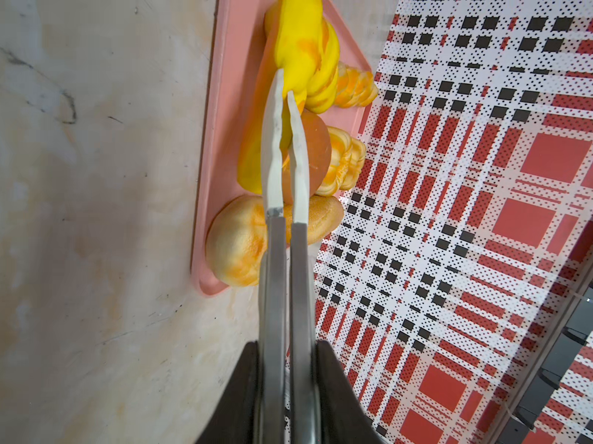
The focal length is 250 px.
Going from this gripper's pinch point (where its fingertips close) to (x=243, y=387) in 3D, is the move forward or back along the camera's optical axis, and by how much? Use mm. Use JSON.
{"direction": "back", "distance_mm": 26}

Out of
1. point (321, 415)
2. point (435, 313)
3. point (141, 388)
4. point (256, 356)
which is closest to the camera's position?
point (321, 415)

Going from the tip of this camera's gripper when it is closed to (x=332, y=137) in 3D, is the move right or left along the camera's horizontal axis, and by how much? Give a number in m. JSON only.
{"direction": "right", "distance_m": 0.050}

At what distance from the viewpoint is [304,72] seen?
0.157 metres

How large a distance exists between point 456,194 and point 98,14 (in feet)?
1.946

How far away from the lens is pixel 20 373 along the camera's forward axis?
12.0cm

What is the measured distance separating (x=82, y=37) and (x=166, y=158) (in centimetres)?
6.6

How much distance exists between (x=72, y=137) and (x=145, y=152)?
0.115ft

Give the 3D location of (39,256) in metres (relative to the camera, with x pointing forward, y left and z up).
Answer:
(0.111, 0.121, -0.015)

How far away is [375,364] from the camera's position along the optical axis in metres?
0.621

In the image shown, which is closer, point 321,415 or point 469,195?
point 321,415

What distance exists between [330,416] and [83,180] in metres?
0.141

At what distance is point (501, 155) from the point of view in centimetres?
49.3

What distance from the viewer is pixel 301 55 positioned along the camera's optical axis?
153 millimetres

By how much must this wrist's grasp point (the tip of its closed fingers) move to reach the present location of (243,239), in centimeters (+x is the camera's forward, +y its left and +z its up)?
(10.3, 3.6, 3.6)

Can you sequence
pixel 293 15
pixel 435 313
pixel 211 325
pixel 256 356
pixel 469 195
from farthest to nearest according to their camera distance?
pixel 435 313 → pixel 469 195 → pixel 211 325 → pixel 293 15 → pixel 256 356

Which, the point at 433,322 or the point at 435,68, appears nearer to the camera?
the point at 435,68

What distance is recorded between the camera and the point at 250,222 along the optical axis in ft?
0.669

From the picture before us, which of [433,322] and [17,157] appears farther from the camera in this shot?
[433,322]

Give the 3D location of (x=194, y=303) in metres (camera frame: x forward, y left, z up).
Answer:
(0.231, 0.097, -0.072)

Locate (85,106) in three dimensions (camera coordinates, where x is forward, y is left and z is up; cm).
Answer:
(10.7, 9.6, 5.0)

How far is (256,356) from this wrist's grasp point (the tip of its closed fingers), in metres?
0.014

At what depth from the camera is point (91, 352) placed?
0.152 meters

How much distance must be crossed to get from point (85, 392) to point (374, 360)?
0.605 meters

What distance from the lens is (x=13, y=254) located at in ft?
0.335

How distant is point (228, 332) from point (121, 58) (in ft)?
0.938

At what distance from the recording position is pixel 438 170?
54.1cm
